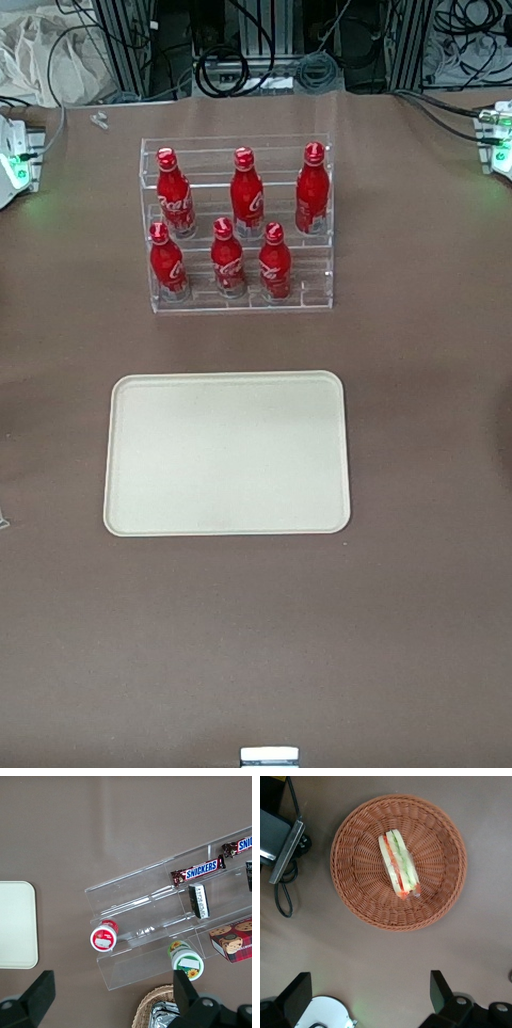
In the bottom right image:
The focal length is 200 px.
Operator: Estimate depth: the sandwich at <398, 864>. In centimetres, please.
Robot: Somewhere near 39.3 centimetres.
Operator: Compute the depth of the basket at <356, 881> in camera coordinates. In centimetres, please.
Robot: Somewhere near 50.6 centimetres.
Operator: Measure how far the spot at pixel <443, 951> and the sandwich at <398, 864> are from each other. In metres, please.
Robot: 0.295 metres
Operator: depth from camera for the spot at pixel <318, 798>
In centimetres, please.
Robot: About 46.7 centimetres.
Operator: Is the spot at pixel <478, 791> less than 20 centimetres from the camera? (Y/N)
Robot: N
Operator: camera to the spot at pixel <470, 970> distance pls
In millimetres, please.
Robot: About 561 millimetres.
